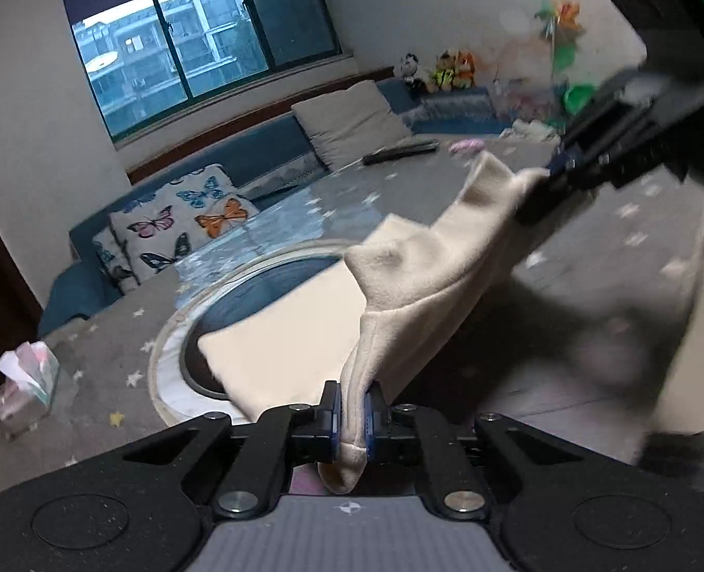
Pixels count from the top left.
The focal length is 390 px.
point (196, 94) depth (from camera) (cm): 243.7
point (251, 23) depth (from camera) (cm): 247.2
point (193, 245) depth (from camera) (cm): 149.1
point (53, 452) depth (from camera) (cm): 30.6
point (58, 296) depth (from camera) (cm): 122.1
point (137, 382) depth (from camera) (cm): 37.5
